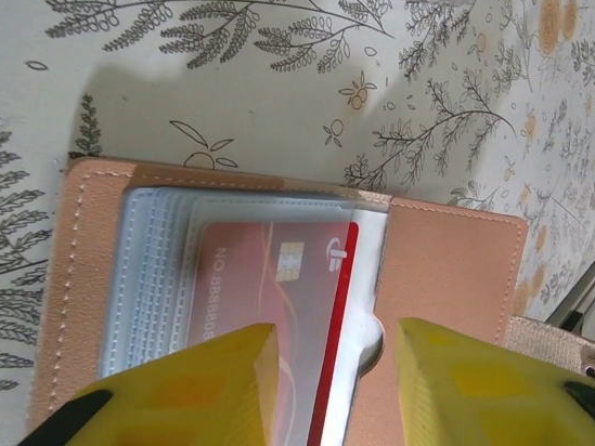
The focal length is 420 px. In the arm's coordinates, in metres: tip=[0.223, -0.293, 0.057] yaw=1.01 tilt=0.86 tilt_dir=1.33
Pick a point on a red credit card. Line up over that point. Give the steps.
Red credit card: pixel (283, 273)
Where the gripper would land: (263, 304)
Gap right in the picture ≈ 0.007 m
Gap up in the picture ≈ 0.007 m
Picture right, in the arm's axes = (cos(yaw), sin(yaw)) = (cos(1.01), sin(1.01)) = (0.532, 0.847)
Picture up, in the arm's axes = (-sin(yaw), cos(yaw)) = (-0.847, 0.532)
Move = gap right · picture right + gap up · picture up = 0.007 · (0.532, 0.847) + 0.007 · (-0.847, 0.532) = (-0.002, 0.010) m
Goal = tip + move = (0.223, -0.293) + (-0.002, 0.010) = (0.221, -0.283) m
Length of the move = √((-0.002)² + 0.010²) = 0.010 m
Lined up before the move (within 0.02 m)? 0.010 < 0.02, so yes
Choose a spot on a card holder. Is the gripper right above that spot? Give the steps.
Card holder: pixel (451, 259)
Where the gripper would land: (263, 304)
Gap right in the picture ≈ 0.076 m
Gap up in the picture ≈ -0.006 m, after correcting for the viewing angle (in raw pixels, the point is above the landing spot)
Picture right, in the arm's axes = (cos(yaw), sin(yaw)) = (cos(1.01), sin(1.01)) = (0.532, 0.847)
Picture up, in the arm's axes = (-sin(yaw), cos(yaw)) = (-0.847, 0.532)
Move = gap right · picture right + gap up · picture up = 0.076 · (0.532, 0.847) + (-0.006) · (-0.847, 0.532) = (0.046, 0.061) m
Goal = tip + move = (0.223, -0.293) + (0.046, 0.061) = (0.269, -0.232) m
Length of the move = √(0.046² + 0.061²) = 0.076 m
Lined up (within 0.02 m)? 0.076 ≥ 0.02, so no
